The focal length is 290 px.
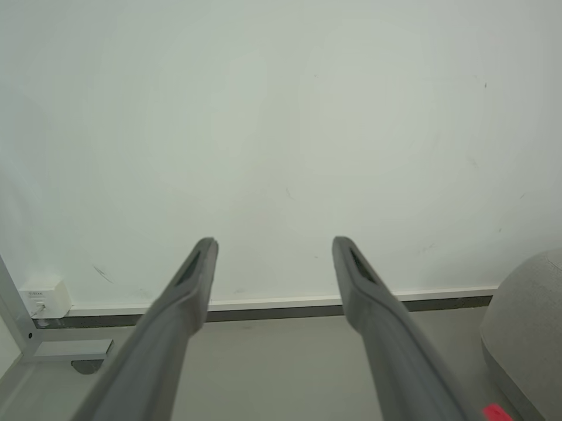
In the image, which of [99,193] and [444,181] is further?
[444,181]

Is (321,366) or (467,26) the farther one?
(321,366)

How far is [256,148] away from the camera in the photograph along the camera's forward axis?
1.994ft

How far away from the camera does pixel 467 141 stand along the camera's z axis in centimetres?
64.9

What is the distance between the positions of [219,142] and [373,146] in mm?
331

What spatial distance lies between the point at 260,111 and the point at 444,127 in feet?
1.308

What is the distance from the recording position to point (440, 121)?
24.66 inches

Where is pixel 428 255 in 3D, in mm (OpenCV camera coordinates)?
(393, 120, 762)

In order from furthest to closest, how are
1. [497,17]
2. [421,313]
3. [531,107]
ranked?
[421,313], [531,107], [497,17]

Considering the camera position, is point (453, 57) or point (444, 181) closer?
point (453, 57)

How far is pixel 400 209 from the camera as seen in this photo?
2.295 ft

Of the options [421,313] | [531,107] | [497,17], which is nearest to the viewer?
[497,17]

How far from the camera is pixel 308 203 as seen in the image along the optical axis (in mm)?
668

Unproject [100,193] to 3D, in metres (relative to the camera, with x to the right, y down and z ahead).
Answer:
(-0.397, -0.039, 0.607)

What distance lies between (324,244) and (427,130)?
34.2cm

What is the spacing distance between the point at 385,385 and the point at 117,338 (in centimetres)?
81.0

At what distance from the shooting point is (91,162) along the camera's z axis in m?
0.582

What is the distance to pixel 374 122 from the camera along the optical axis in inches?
24.13

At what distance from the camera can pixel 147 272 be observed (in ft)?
2.275

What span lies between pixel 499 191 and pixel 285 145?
1.783ft

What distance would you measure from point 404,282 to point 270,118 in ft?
1.861

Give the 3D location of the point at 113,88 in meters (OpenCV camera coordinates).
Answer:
(-0.323, -0.238, 0.537)

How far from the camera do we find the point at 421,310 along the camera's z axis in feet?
2.717
